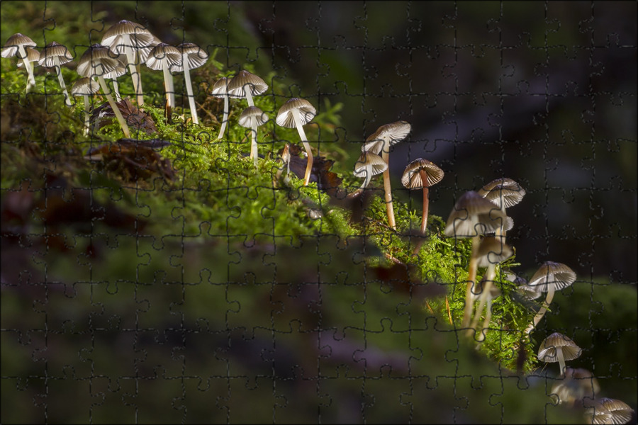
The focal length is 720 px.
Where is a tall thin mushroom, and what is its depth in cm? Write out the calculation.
Location: (383, 146)
Opposite edges: (388, 124), (388, 224)
Size in pixels = 224 − 124 = 100 px
Actual size ≈ 4.2 cm
Distance from the camera = focal length × actual size ÷ size in pixels = 720 × 4.2 ÷ 100 = 30.2 cm
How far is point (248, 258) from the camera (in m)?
0.225
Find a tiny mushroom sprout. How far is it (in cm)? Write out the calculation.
Location: (473, 227)
Opposite edges: (466, 326), (476, 192)
Size in pixels = √((476 − 466)² + (326 − 192)²) = 134 px
Actual size ≈ 4.9 cm
Distance from the camera = focal length × actual size ÷ size in pixels = 720 × 4.9 ÷ 134 = 26.3 cm
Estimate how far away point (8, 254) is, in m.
0.228
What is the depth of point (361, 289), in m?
0.235
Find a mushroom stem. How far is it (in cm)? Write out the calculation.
Location: (471, 281)
Opposite edges: (464, 327), (477, 234)
Size in pixels = √((477 − 464)² + (327 − 234)²) = 94 px
Actual size ≈ 3.5 cm
Distance from the camera = focal length × actual size ÷ size in pixels = 720 × 3.5 ÷ 94 = 26.8 cm
